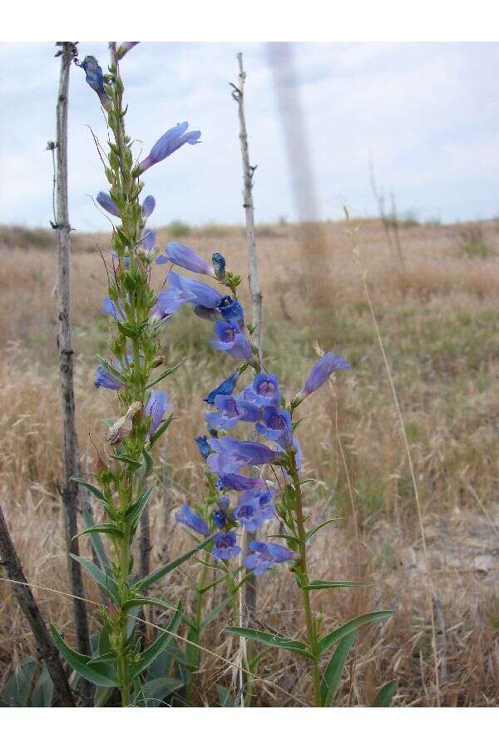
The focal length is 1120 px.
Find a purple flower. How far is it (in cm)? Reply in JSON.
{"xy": [244, 450], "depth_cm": 44.7}
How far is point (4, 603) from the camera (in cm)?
62.5
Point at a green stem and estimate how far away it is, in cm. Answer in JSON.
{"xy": [303, 582], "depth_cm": 44.4}
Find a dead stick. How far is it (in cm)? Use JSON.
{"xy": [64, 356], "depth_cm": 53.5}
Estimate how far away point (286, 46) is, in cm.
51.9
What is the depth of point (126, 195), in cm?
45.0
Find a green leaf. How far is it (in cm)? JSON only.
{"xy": [270, 639], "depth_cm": 45.1}
